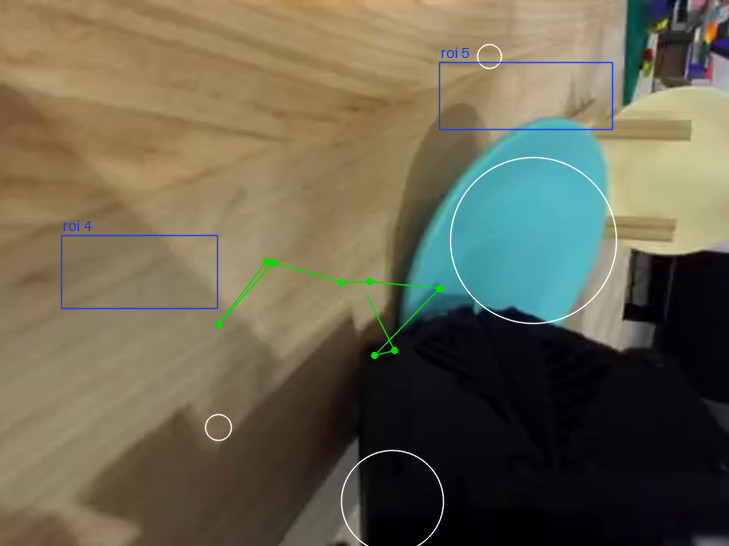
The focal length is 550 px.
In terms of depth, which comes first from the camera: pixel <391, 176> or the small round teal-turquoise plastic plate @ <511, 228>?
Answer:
Pixel <391, 176>
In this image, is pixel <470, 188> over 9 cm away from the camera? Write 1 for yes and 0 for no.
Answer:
1
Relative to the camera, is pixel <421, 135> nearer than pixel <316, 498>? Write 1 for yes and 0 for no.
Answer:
0
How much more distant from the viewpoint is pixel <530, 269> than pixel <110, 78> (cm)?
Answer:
12.4 cm
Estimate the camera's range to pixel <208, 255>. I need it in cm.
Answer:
10.7 cm
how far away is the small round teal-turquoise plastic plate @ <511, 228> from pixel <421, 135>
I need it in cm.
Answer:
4.6 cm
